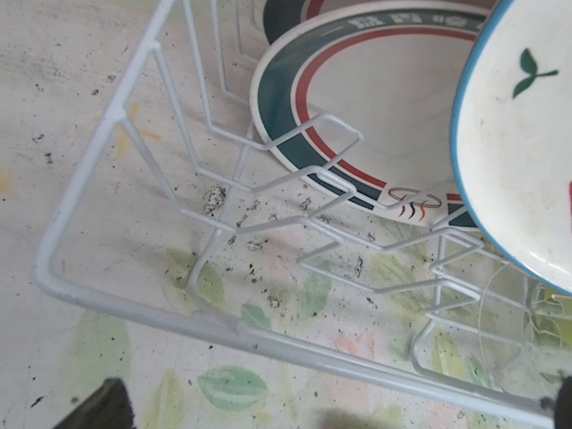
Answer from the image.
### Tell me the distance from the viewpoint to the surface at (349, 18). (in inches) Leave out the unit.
6.3

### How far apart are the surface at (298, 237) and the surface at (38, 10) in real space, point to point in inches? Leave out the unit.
7.4

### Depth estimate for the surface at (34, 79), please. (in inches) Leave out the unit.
9.5

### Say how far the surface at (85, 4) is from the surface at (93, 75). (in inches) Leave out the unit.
1.7

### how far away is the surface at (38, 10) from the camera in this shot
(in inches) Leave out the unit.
9.8

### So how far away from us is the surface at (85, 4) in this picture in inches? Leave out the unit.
10.1

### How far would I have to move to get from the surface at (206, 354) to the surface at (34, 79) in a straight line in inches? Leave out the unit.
6.3

